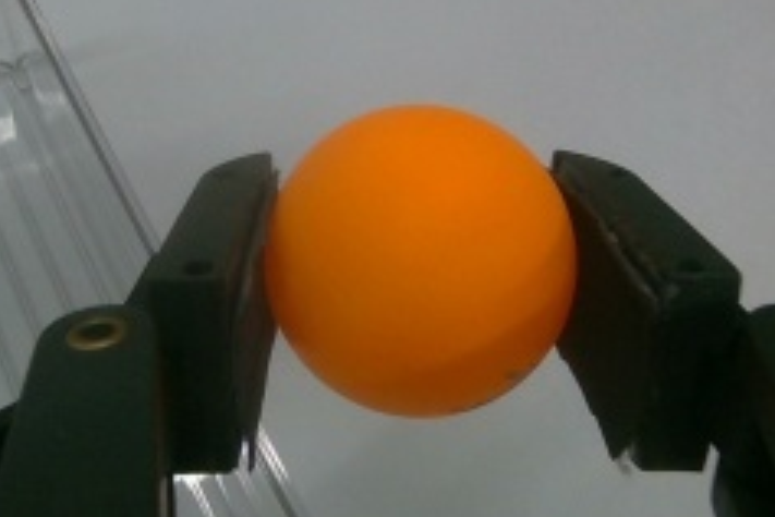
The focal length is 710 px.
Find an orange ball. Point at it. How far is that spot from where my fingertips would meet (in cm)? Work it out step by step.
Where the fingertips would meet: pixel (404, 214), depth ≈ 11.4 cm
Orange ball: pixel (423, 233), depth ≈ 6.8 cm
Forward = object depth − fingertip depth = 6.8 − 11.4 = -4.6 cm
Right of the fingertips ≈ -0.2 cm
Down from the fingertips ≈ -0.1 cm
Straight-line distance = √(forward² + right² + down²) = √((-4.6)² + (-0.2)² + (-0.1)²) = 4.6 cm
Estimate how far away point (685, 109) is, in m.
0.292
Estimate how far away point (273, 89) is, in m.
0.262
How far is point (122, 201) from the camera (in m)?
0.222
